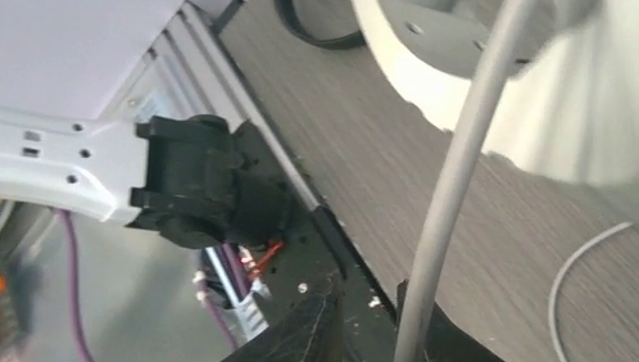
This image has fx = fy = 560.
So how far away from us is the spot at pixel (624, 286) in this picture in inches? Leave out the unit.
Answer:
12.6
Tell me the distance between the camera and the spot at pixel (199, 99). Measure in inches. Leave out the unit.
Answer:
24.7
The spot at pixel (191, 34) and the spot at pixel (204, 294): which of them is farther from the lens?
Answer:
spot at pixel (191, 34)
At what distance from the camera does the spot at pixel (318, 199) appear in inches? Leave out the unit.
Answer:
19.3
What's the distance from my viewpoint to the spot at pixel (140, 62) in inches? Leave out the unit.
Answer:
28.2
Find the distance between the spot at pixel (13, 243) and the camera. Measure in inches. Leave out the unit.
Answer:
31.3
